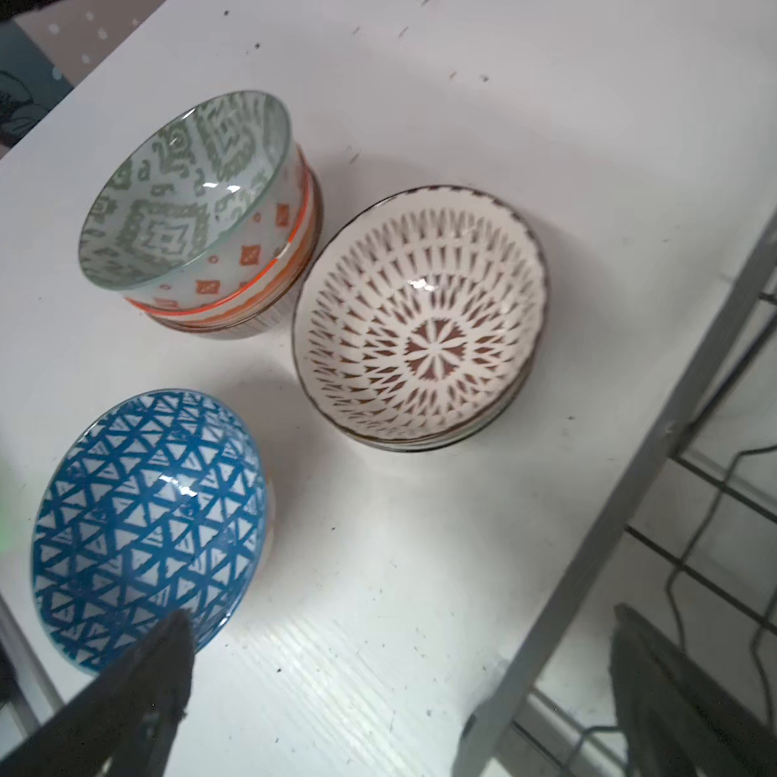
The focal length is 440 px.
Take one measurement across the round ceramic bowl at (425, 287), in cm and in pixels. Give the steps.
Physical span ≈ 11.3 cm
Opposite edges: (385, 446), (453, 187)
Span in the image = √((453 − 385)² + (446 − 187)²) = 268 px
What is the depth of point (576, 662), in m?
0.189
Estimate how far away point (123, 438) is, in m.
0.225
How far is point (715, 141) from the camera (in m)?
0.269
